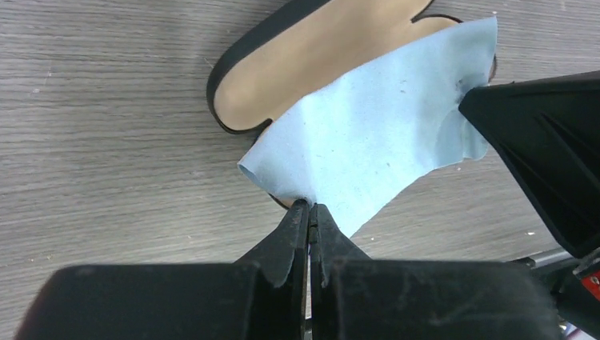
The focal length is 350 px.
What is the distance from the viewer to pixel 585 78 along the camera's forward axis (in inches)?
4.38

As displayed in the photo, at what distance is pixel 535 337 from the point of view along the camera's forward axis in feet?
0.10

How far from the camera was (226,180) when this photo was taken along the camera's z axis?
8.08 inches

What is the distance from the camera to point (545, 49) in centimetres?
27.6

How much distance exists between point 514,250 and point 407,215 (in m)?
0.16

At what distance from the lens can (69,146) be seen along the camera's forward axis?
17.1cm

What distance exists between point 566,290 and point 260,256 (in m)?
0.43

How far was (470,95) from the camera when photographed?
0.15 m

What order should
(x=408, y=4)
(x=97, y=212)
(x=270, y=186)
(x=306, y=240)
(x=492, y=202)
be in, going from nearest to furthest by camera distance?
1. (x=306, y=240)
2. (x=270, y=186)
3. (x=97, y=212)
4. (x=408, y=4)
5. (x=492, y=202)

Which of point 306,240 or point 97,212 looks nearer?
point 306,240

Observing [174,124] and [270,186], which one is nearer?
[270,186]

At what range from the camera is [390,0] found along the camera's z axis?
0.682ft

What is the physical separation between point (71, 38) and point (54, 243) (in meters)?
0.10

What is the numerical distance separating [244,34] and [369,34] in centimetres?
7.7

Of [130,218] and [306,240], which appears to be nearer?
[306,240]

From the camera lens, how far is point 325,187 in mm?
154

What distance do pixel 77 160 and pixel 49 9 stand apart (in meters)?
0.07

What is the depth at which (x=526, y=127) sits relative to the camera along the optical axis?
135 millimetres

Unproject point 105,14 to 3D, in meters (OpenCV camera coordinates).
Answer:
(-0.089, -0.072, 0.161)

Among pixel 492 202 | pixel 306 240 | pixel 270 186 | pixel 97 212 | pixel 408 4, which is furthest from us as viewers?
pixel 492 202

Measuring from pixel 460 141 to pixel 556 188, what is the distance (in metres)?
0.05

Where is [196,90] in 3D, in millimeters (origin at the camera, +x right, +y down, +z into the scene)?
(-55, -42, 185)

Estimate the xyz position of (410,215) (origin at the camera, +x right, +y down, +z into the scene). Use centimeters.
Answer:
(8.8, 3.6, 27.0)
